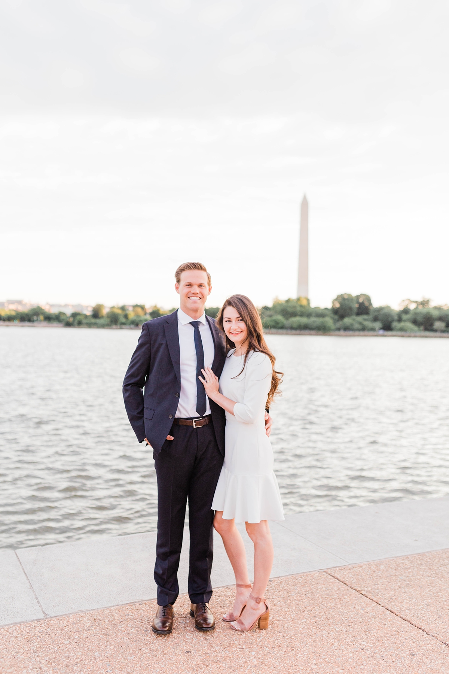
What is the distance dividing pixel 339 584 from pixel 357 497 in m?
6.15

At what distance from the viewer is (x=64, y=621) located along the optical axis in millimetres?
3592

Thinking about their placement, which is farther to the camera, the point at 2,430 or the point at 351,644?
the point at 2,430

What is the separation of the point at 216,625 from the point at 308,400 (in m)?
20.4

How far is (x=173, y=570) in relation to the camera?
368 cm

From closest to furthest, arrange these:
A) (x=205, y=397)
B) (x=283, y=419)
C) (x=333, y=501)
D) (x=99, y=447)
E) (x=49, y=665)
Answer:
(x=49, y=665) < (x=205, y=397) < (x=333, y=501) < (x=99, y=447) < (x=283, y=419)

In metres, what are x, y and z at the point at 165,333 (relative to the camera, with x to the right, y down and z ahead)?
(-0.38, -0.02, 3.74)

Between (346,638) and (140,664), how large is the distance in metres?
1.24

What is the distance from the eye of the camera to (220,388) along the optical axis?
3.76 metres

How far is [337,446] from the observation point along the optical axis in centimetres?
1451

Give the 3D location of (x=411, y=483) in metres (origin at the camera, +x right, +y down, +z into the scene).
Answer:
(3.59, 2.80, 11.16)

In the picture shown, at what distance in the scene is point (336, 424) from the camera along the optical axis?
1780 cm

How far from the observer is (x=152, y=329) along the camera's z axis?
3.74 m

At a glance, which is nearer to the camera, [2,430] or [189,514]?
[189,514]

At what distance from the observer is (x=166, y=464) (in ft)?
12.1

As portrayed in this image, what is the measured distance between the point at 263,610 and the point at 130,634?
0.82m

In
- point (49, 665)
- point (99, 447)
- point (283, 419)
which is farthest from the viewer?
point (283, 419)

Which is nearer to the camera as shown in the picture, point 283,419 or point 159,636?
point 159,636

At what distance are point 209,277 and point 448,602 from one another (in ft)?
9.03

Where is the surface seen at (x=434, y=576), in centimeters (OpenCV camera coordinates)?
(159, 181, 440)

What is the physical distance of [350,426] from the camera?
17641 millimetres

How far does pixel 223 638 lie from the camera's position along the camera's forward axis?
3.52 m

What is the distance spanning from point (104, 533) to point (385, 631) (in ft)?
17.2
